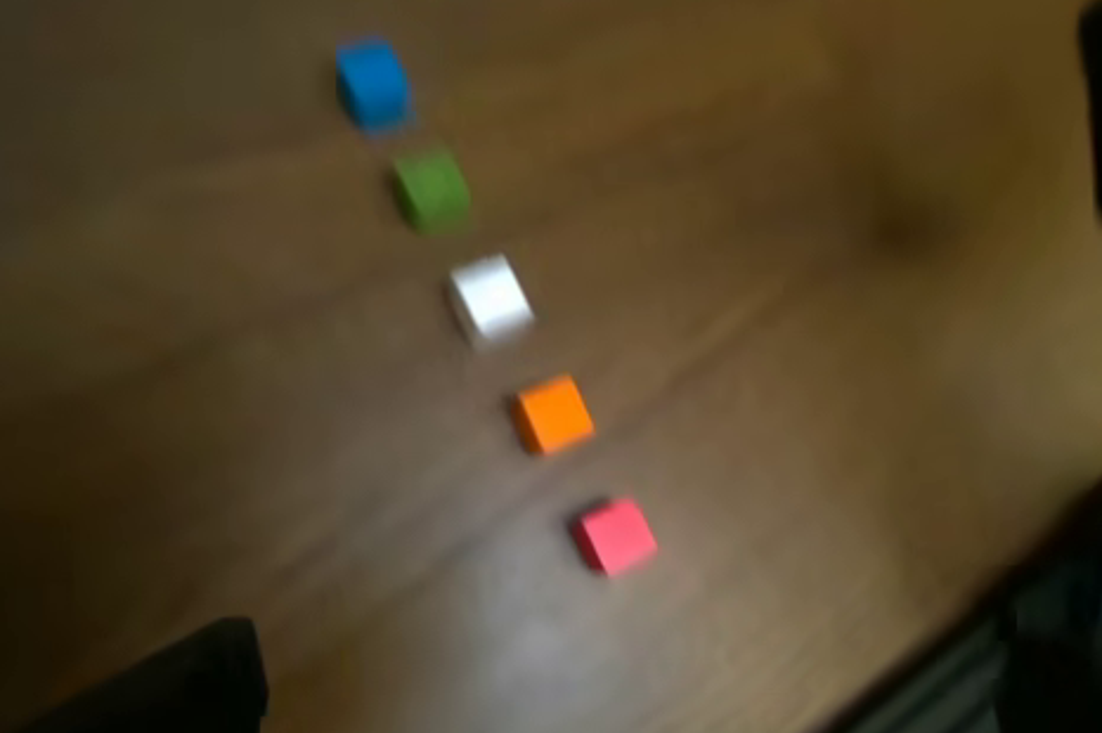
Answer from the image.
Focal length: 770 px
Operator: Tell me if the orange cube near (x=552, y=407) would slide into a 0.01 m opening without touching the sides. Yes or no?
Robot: No.
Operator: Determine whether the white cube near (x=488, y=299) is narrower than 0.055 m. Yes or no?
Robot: Yes.
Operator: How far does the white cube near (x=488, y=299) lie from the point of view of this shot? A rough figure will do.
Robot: 0.35 m.
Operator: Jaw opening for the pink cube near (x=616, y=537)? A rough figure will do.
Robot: 0.03 m.
